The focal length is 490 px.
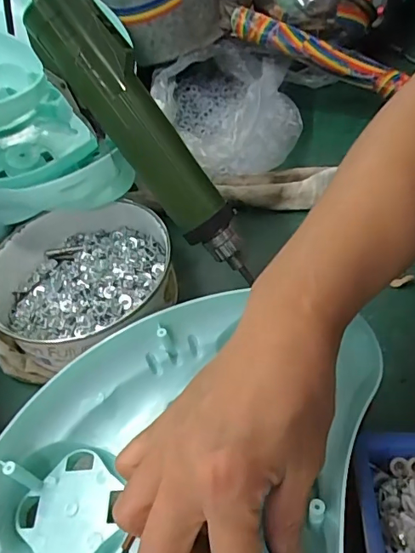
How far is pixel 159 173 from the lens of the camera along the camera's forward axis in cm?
34.5

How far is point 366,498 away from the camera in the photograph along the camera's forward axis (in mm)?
233

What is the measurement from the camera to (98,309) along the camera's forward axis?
1.139 ft

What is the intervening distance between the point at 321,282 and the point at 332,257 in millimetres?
15

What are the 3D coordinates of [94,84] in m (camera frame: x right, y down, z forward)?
(-0.073, -0.125, 0.321)

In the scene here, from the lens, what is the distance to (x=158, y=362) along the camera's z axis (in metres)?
0.304

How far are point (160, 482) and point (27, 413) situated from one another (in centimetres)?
10.5

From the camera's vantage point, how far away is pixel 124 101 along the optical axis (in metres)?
0.327

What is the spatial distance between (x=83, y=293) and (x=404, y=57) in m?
0.406

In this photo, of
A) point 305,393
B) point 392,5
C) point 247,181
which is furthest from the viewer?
point 392,5

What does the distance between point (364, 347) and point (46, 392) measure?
18.6 cm

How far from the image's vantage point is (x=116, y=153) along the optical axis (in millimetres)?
343

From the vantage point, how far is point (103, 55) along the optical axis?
0.317m

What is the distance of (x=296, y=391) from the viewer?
204 millimetres

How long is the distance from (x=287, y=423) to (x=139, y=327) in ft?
0.417

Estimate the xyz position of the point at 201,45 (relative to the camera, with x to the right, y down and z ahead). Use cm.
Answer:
(-0.5, -22.4, 47.8)

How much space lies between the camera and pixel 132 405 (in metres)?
0.299

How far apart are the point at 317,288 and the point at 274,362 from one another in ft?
0.133

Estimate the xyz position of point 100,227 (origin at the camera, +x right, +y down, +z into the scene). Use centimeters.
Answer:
(-9.0, -4.1, 41.5)

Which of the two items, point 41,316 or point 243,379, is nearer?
point 243,379

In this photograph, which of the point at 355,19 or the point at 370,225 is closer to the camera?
the point at 370,225

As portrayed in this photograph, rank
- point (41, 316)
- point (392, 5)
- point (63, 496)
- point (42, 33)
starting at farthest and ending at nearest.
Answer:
point (392, 5)
point (41, 316)
point (42, 33)
point (63, 496)

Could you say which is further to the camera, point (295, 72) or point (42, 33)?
point (295, 72)
